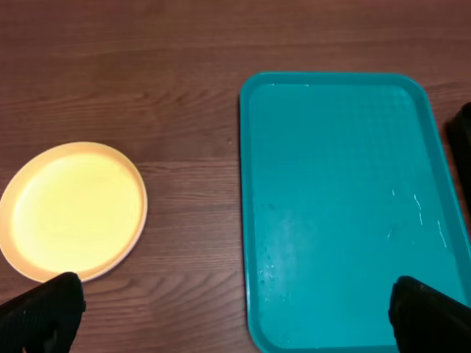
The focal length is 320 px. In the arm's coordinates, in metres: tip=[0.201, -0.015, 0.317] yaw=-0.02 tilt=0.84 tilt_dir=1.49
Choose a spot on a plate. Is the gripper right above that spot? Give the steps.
Plate: pixel (72, 210)
Spot straight below the gripper: (218, 301)
Gap right in the image ≈ -0.195 m
Gap up in the image ≈ 0.110 m
Image right, in the arm's axes = (cos(yaw), sin(yaw)) = (cos(-0.02), sin(-0.02)) = (1.000, -0.020)
Image up, in the arm's axes = (-sin(yaw), cos(yaw)) = (0.020, 1.000)
Move = gap right * image right + gap up * image up = -0.195 * (1.000, -0.020) + 0.110 * (0.020, 1.000) = (-0.193, 0.114) m
New position = tip + move = (0.201, -0.015) + (-0.193, 0.114) = (0.008, 0.099) m
Distance to move = sqrt((-0.193)^2 + 0.114^2) = 0.224 m
Lined up (within 0.02 m)? 0.224 >= 0.02, so no
